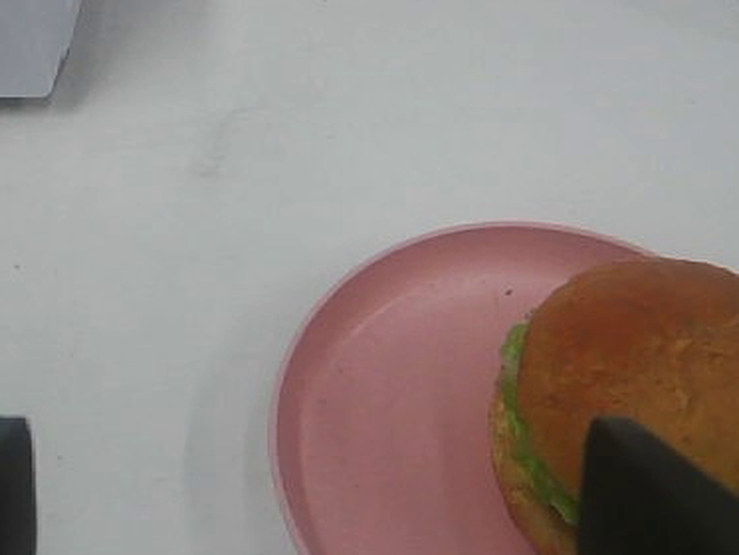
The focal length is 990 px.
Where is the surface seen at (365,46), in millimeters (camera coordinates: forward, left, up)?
(571, 2, 135)

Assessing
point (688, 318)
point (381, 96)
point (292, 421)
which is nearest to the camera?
point (688, 318)

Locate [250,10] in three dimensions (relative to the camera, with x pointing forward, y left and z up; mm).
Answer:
(590, 72, 162)

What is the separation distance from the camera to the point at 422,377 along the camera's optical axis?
0.416 meters

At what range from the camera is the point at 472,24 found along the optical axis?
1.932ft

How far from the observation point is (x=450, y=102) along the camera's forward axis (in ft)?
1.779

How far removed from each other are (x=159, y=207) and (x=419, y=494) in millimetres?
197

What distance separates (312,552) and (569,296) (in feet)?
0.418

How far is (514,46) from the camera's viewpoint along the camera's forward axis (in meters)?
0.577

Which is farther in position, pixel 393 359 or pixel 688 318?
pixel 393 359

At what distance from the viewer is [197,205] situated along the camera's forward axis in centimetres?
48.5

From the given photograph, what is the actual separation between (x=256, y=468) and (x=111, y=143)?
208 millimetres

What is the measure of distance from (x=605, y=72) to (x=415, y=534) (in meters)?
0.307

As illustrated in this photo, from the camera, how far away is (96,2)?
1.931 feet

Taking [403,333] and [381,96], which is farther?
[381,96]

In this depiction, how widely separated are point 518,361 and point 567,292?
0.030m

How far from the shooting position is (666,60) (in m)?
0.574

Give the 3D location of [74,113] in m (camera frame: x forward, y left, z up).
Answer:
(0.525, 0.160, 0.089)

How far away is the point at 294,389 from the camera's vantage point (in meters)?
0.396

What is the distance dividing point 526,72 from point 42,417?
0.323 metres

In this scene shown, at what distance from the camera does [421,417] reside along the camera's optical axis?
404mm

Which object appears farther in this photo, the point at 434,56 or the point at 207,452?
the point at 434,56

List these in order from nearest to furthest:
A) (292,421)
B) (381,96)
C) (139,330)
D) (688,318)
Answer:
(688,318)
(292,421)
(139,330)
(381,96)
